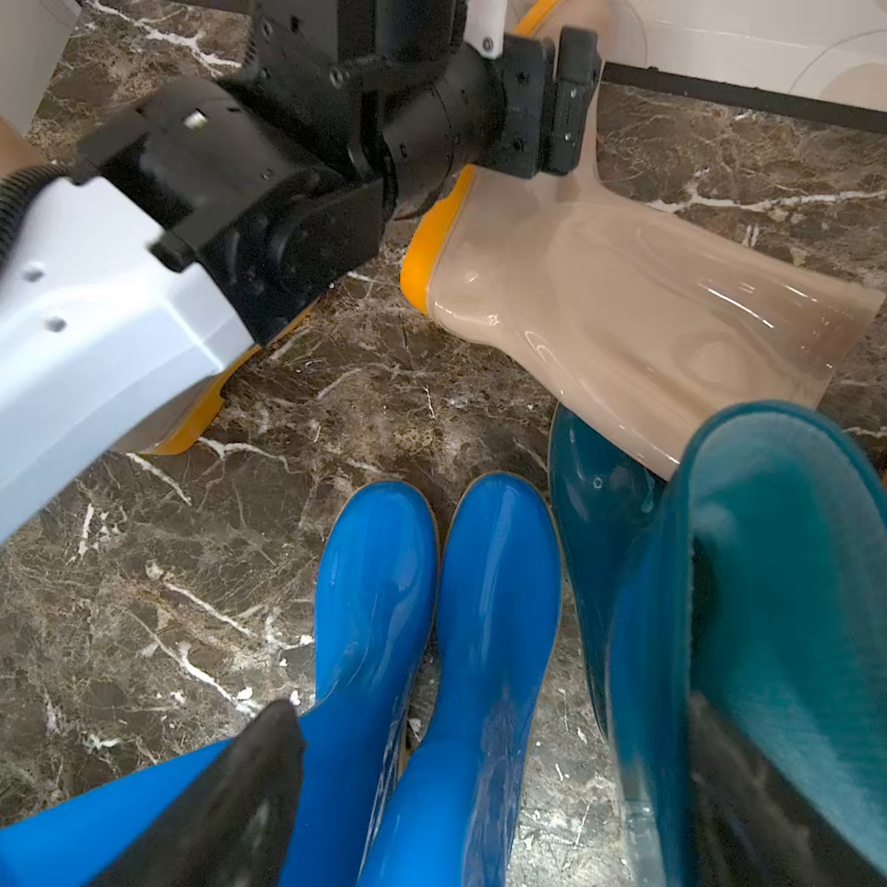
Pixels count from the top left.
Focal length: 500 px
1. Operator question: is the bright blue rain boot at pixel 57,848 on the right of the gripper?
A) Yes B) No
B
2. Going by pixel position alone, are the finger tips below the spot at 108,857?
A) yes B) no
B
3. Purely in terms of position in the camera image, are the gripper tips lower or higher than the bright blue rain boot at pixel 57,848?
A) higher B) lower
A
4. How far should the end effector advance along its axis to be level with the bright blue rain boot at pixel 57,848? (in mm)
5 millimeters
